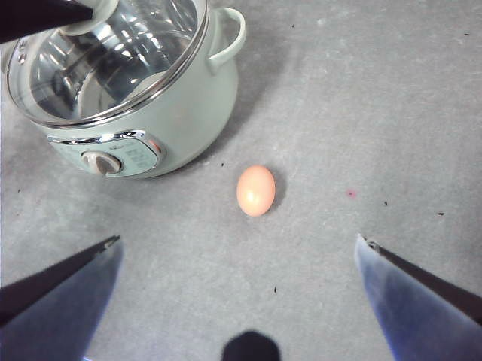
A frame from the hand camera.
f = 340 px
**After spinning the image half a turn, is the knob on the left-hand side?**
No

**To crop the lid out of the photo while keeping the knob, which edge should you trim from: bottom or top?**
Top

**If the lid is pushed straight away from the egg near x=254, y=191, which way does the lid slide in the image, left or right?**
Left

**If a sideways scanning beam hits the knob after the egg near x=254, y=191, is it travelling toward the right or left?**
Left

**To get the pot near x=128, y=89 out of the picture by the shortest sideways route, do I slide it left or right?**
Left

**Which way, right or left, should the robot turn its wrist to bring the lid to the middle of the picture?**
Left

